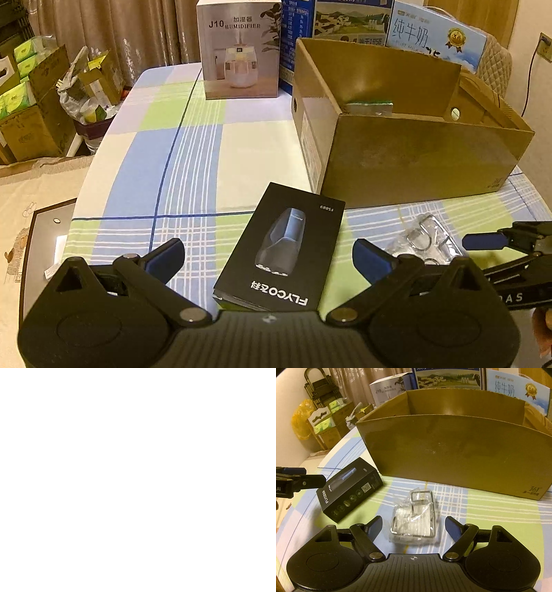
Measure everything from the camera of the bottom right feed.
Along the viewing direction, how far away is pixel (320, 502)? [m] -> 0.192
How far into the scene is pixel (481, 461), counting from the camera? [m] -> 0.157
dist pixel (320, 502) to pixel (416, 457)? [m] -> 0.191
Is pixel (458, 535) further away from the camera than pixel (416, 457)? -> no
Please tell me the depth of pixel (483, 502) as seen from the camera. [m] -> 0.188
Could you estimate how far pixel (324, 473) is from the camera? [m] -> 0.340
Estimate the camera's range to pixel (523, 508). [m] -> 0.157
